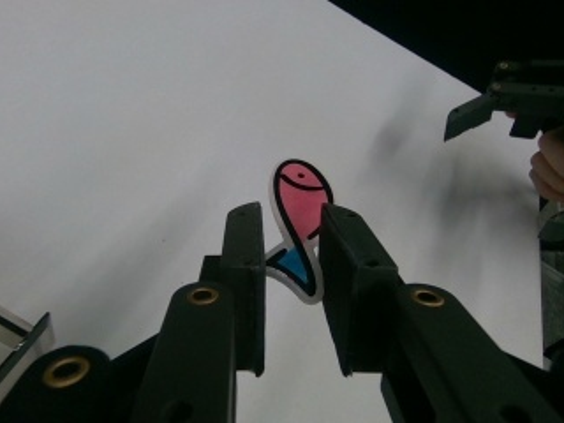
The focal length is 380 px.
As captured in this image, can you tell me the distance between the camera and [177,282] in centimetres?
20.8

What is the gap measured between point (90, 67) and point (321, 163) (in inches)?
7.30

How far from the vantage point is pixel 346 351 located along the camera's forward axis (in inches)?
3.15

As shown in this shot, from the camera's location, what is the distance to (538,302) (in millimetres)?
314

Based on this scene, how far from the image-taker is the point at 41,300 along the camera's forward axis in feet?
0.581

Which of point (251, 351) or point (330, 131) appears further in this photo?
point (330, 131)

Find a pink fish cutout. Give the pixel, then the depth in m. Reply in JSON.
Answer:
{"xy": [300, 219], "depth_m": 0.100}

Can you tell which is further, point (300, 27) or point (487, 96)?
point (300, 27)

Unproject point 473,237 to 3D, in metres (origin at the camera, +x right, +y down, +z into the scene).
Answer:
(0.158, 0.021, 0.327)

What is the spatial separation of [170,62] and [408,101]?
0.242 m

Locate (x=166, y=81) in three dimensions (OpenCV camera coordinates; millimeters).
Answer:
(-89, -100, 289)

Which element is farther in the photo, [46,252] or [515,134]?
[515,134]

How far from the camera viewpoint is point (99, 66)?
0.893ft

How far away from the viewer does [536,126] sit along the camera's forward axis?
305 millimetres

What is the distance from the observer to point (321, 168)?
301 mm

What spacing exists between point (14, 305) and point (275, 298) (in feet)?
0.440

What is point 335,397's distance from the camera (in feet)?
0.685

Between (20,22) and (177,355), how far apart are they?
0.317 metres
